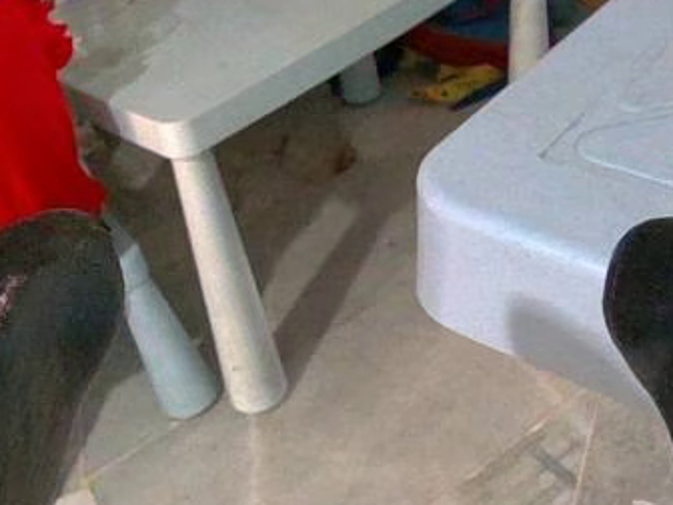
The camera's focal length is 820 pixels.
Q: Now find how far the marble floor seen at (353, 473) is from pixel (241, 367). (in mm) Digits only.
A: 194
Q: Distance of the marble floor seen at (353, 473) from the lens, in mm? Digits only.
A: 1030
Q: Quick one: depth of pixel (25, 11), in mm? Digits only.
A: 831
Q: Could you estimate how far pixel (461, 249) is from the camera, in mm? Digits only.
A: 197
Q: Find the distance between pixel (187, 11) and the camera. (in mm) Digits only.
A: 1065
